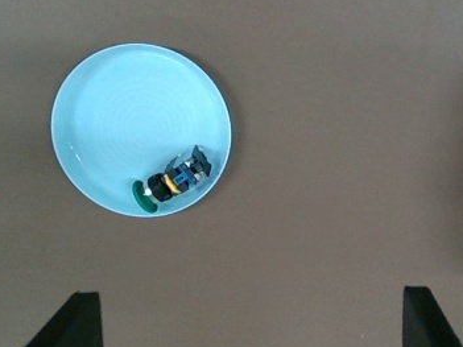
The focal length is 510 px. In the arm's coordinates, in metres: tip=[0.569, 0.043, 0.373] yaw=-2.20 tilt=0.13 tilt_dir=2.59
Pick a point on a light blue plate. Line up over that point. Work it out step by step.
Light blue plate: at (135, 103)
Spot straight below the gripper: (274, 87)
Error right in the picture ≈ -0.147 m
Error up in the picture ≈ -0.013 m
Picture right, in the arm's axes = (cos(yaw), sin(yaw)) = (cos(-2.20), sin(-2.20)) = (-0.589, -0.808)
Picture up, in the arm's axes = (-sin(yaw), cos(yaw)) = (0.808, -0.589)
Move = error right * picture right + error up * picture up = -0.147 * (-0.589, -0.808) + (-0.013) * (0.808, -0.589) = (0.076, 0.126) m
New position = tip + move = (0.569, 0.043) + (0.076, 0.126) = (0.645, 0.169) m
Distance to move = sqrt(0.076^2 + 0.126^2) = 0.147 m
Lined up before the move (within 0.02 m)? 0.147 >= 0.02, so no
